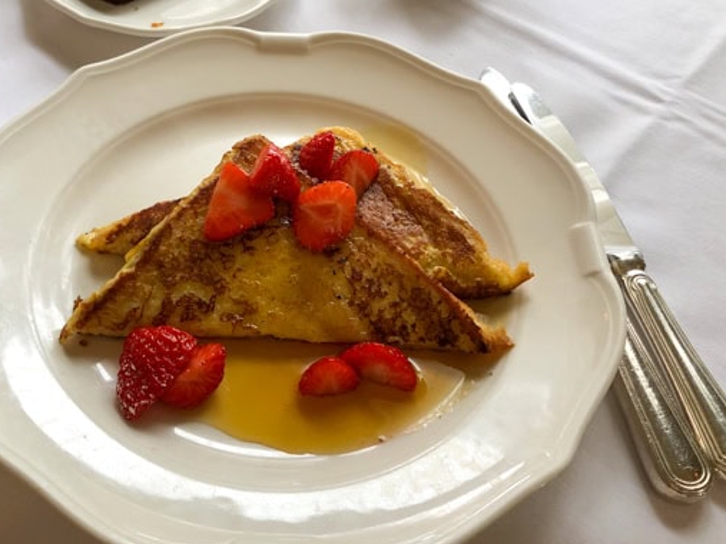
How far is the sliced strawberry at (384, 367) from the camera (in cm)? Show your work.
Edges: (341, 354), (418, 380)
True size ≈ 3.0 cm
Size in the image = √((418 − 341)² + (380 − 354)²) = 81 px
Focal length ≈ 800 px
Depth = focal length × true size ÷ size in the image = 800 × 3.0 ÷ 81 = 29.6 cm
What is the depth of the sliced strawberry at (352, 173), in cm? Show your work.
Edges: (369, 150), (347, 183)
True size ≈ 1.7 cm
Size in the image = √((369 − 347)² + (183 − 150)²) = 40 px
Depth = focal length × true size ÷ size in the image = 800 × 1.7 ÷ 40 = 34.0 cm
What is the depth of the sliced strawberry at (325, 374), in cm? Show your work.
Edges: (297, 385), (359, 379)
True size ≈ 2.3 cm
Size in the image = √((359 − 297)² + (385 − 379)²) = 62 px
Depth = focal length × true size ÷ size in the image = 800 × 2.3 ÷ 62 = 29.7 cm
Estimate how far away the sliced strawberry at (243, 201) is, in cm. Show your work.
Edges: (228, 161), (228, 240)
True size ≈ 3.3 cm
Size in the image = 240 − 161 = 79 px
Depth = focal length × true size ÷ size in the image = 800 × 3.3 ÷ 79 = 33.4 cm
